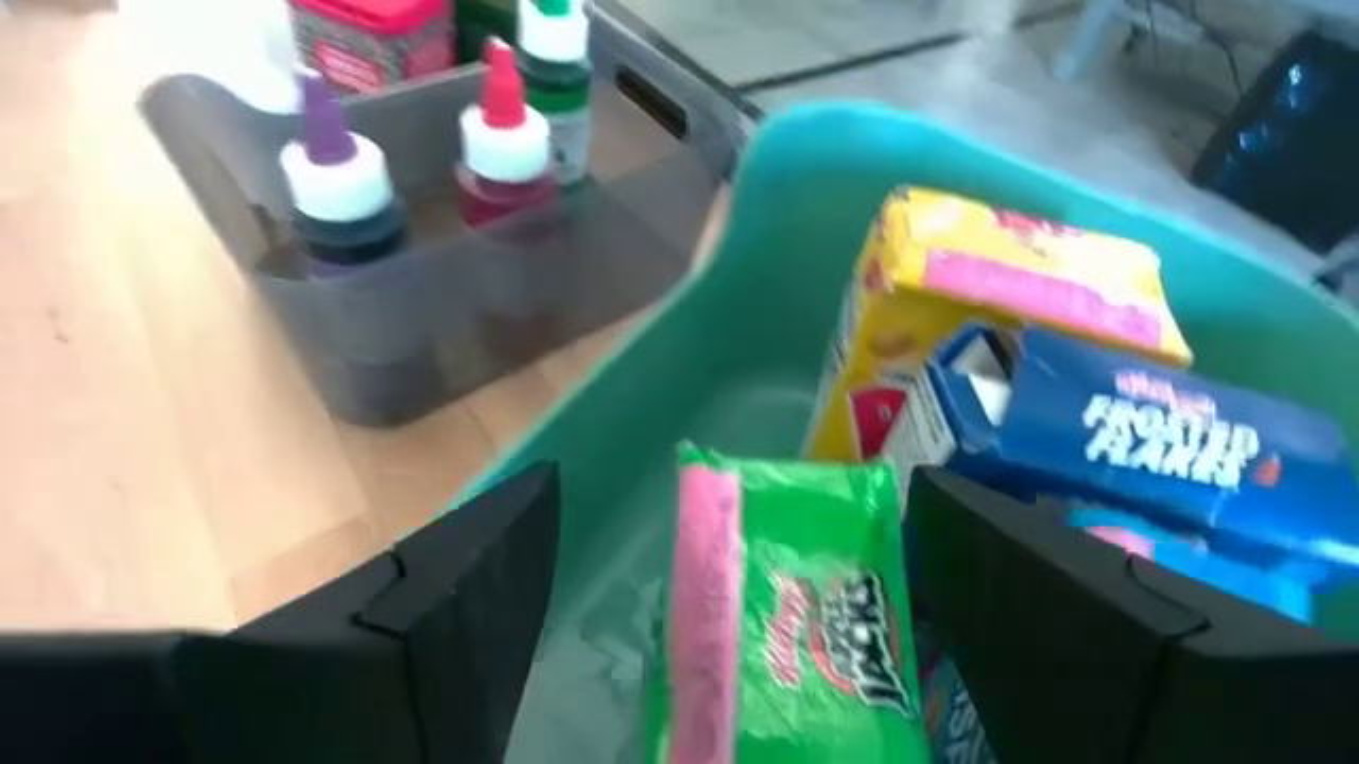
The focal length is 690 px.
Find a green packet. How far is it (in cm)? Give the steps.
Position in the image: (780, 671)
Edges: (667, 603), (907, 603)
Span in the image = 907 - 667 = 240 px
Real span ≈ 3.6 cm
Distance = focal length × real span / span in the image = 690 × 3.6 / 240 = 10.3 cm
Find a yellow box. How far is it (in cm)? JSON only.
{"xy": [965, 262], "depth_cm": 16.4}
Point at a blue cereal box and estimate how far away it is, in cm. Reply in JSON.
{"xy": [1054, 417], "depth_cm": 12.7}
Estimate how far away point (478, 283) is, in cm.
23.2
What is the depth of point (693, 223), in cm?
29.9
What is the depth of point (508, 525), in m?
0.08
